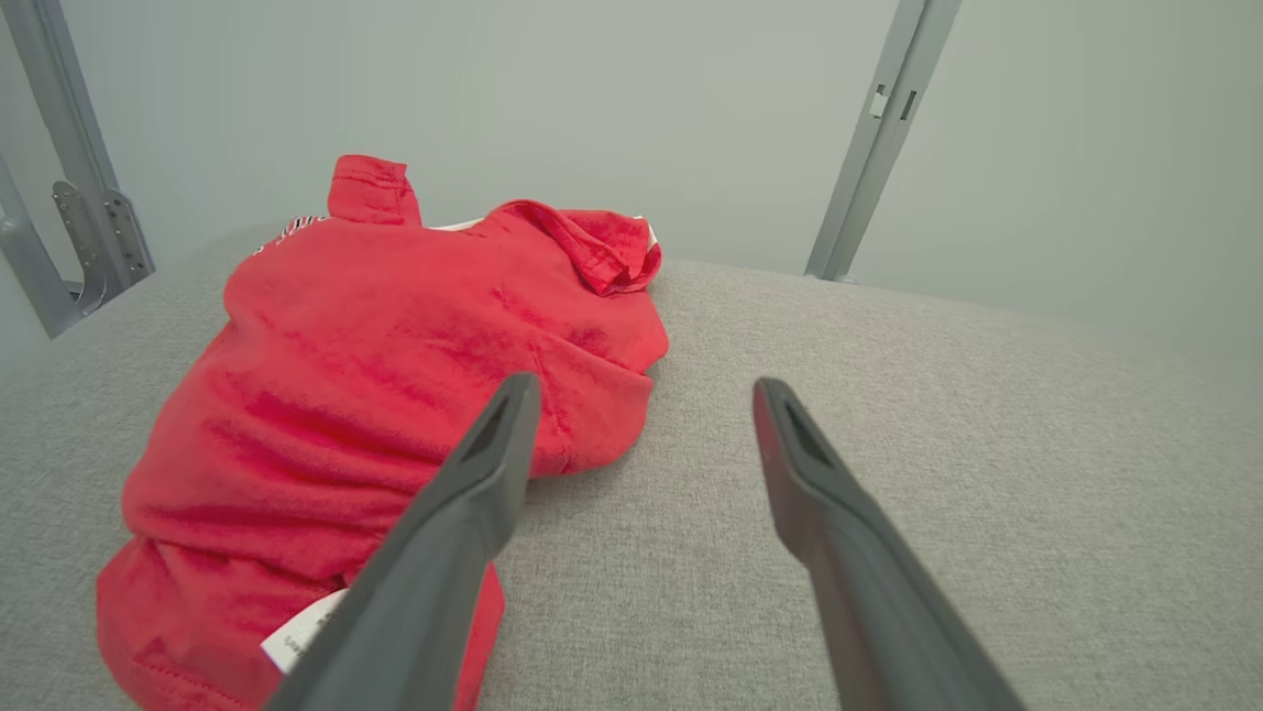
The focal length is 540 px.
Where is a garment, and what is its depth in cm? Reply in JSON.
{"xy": [366, 428], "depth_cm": 17.1}
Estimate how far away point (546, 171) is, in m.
0.679
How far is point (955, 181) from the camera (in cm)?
70.1
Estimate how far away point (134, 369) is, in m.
0.264
